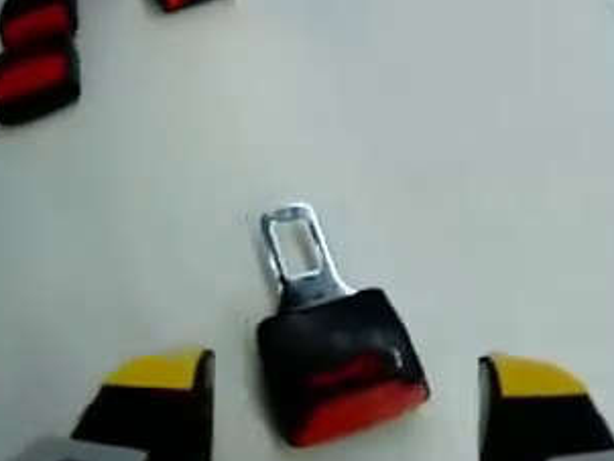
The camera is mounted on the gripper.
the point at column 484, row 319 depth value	167 mm
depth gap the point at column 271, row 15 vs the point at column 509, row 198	43 mm
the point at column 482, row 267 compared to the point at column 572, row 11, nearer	the point at column 482, row 267
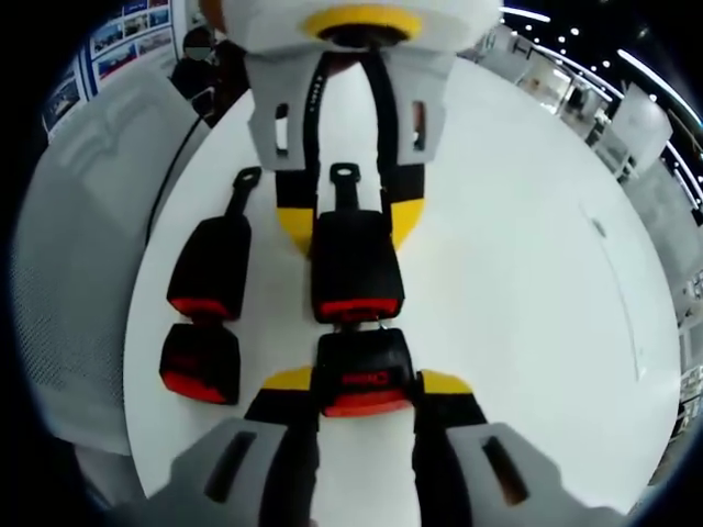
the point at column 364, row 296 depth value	119 mm
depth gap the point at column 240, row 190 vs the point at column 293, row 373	93 mm
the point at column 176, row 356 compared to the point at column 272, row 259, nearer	the point at column 176, row 356
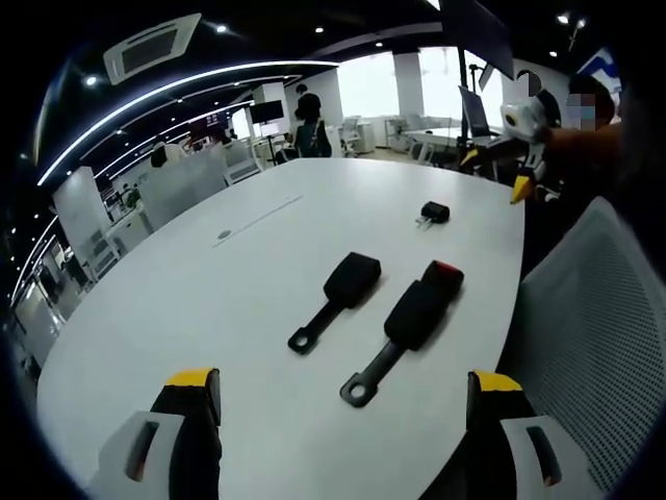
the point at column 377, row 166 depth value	789 mm
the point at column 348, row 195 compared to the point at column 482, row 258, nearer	the point at column 482, row 258
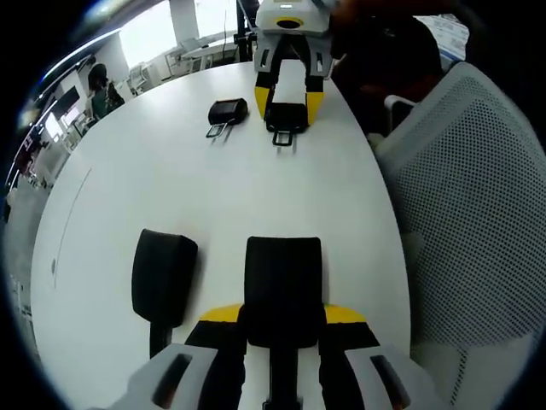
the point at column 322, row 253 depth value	142 mm
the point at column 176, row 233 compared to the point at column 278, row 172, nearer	the point at column 176, row 233
